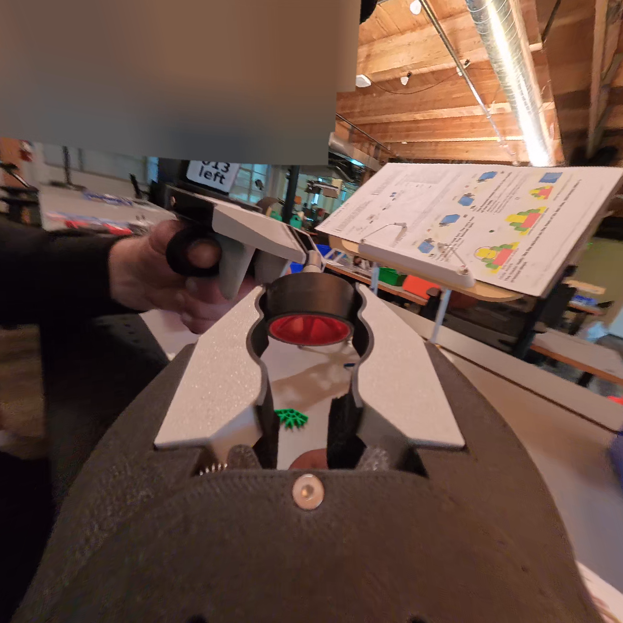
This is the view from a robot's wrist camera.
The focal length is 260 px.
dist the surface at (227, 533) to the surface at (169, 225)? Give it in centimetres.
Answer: Approximately 19.6 centimetres.
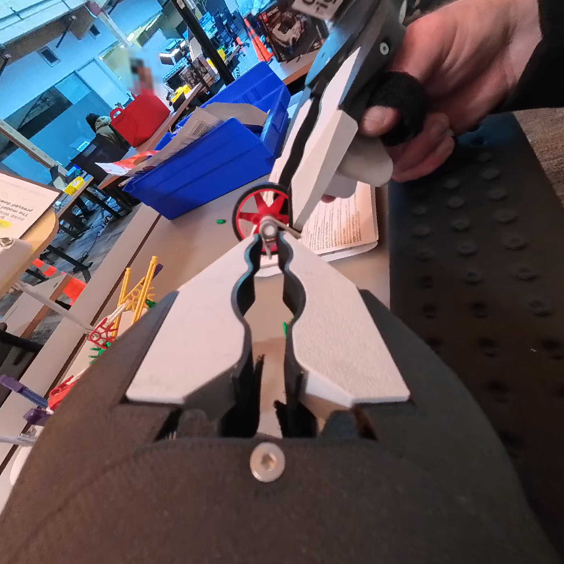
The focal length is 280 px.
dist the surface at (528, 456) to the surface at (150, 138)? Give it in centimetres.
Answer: Approximately 285.9 centimetres.
